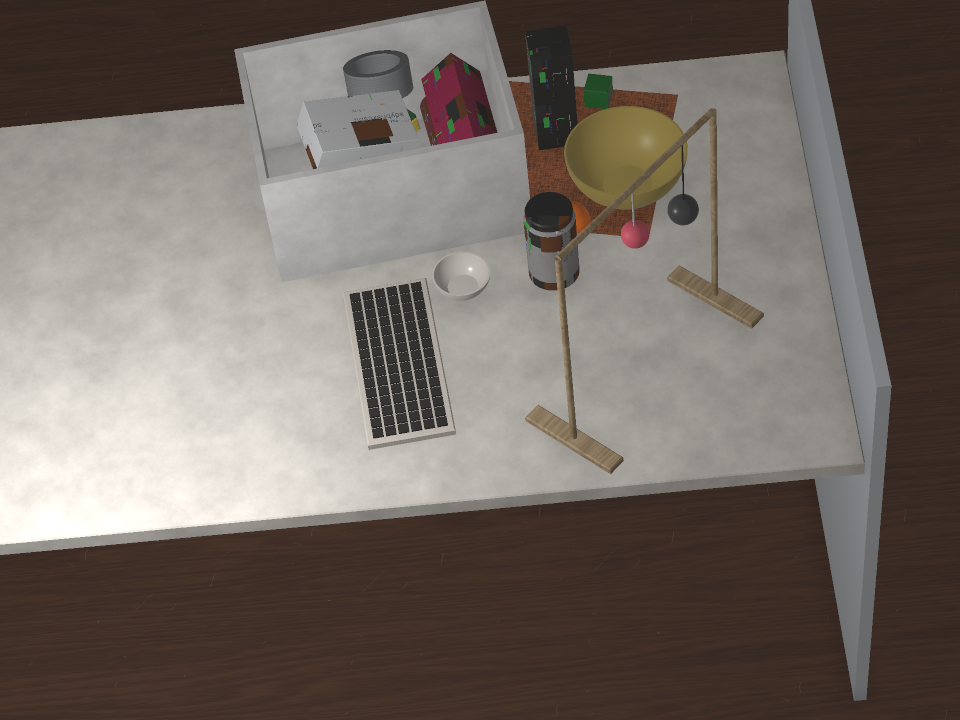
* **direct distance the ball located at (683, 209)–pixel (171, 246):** 0.9 m
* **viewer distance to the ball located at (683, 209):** 3.4 m
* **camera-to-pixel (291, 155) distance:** 3.9 m
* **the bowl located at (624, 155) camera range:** 3.9 m
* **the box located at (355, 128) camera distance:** 3.6 m
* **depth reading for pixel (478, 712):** 4.0 m
